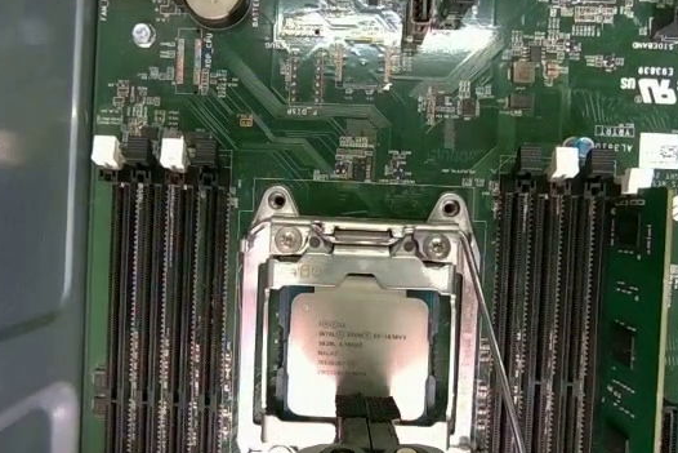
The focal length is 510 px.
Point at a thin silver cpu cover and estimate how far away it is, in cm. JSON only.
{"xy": [358, 340], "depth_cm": 15.8}
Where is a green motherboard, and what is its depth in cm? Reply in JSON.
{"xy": [337, 103], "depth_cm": 16.5}
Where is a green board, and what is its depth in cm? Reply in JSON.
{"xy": [311, 94], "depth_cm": 16.5}
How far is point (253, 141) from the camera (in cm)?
16.6
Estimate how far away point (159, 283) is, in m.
0.17
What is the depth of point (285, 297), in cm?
16.2
